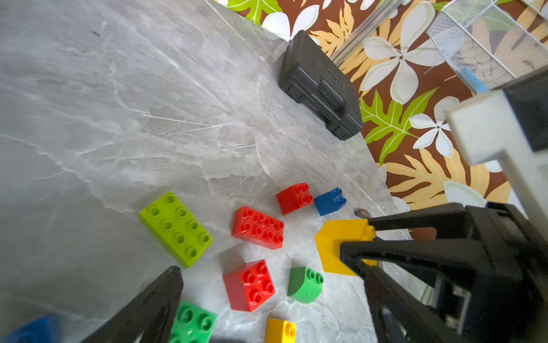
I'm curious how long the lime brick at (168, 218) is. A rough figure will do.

0.06 metres

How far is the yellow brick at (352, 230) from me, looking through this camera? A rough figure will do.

0.16 metres

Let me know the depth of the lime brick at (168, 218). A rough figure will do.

0.18 metres

